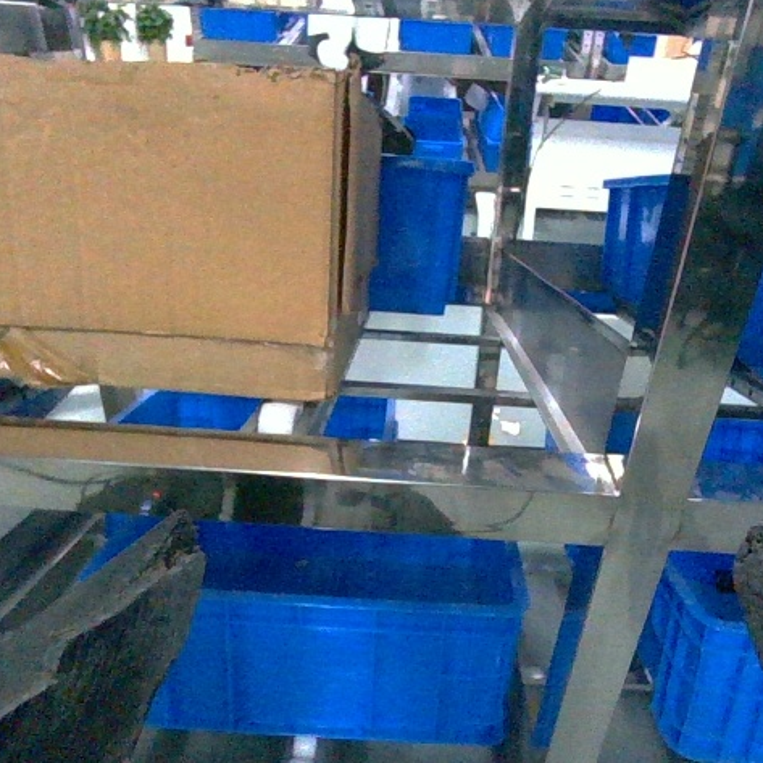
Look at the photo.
**Question:** Distance between end-effector fingertips and the upright post at column 687, row 394, in inches? Format: JSON
**Answer:** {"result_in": 9.9}

